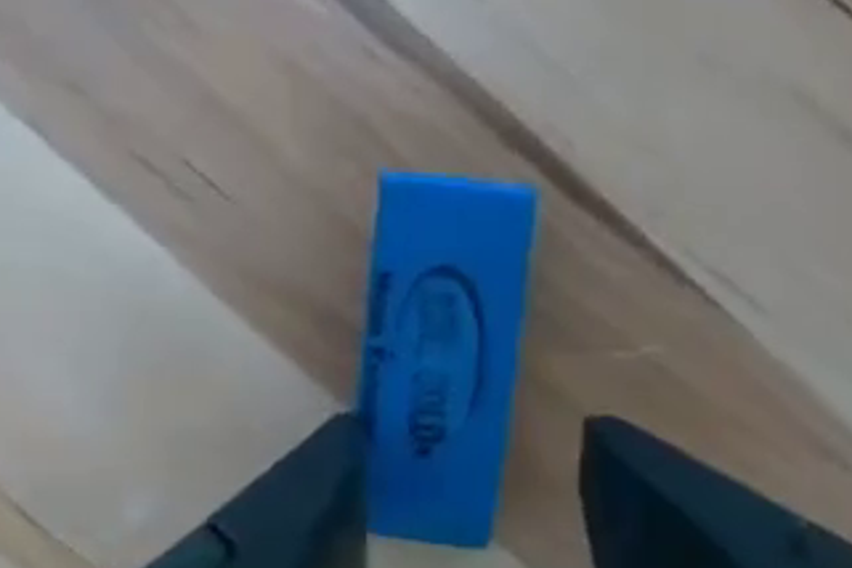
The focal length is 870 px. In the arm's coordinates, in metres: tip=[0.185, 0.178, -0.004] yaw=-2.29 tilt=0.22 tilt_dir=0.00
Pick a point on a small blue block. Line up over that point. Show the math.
Small blue block: pixel (455, 224)
Going straight down, the gripper lands at: (488, 448)
Offset right in the image ≈ -0.005 m
Offset up in the image ≈ 0.028 m
Image right, in the arm's axes = (cos(yaw), sin(yaw)) = (cos(-2.29), sin(-2.29)) = (-0.659, -0.752)
Image up, in the arm's axes = (-sin(yaw), cos(yaw)) = (0.752, -0.659)
Move = offset right × image right + offset up × image up = -0.005 × (-0.659, -0.752) + 0.028 × (0.752, -0.659) = (0.024, -0.015) m
New position = tip + move = (0.185, 0.178) + (0.024, -0.015) = (0.209, 0.163) m
Distance to move = √(0.024² + (-0.015)²) = 0.028 m
Lined up before moving (within 0.02 m)? 0.028 ≥ 0.02, so no
